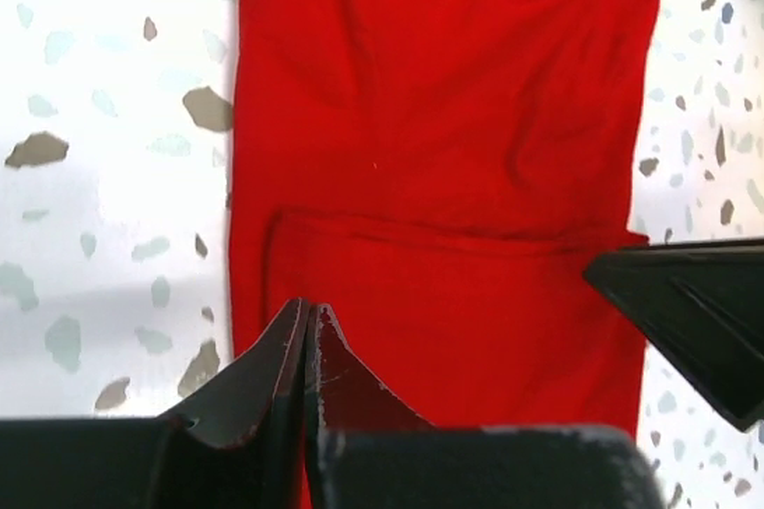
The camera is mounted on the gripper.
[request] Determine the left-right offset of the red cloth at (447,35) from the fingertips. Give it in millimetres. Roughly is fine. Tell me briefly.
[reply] 57 mm to the right or so.
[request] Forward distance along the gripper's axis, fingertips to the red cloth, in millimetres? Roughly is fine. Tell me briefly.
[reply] Roughly 144 mm ahead of the tips.
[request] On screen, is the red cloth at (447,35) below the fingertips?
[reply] No.
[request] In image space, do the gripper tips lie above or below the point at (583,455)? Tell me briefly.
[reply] The gripper tips appear above the point at (583,455) in the image.
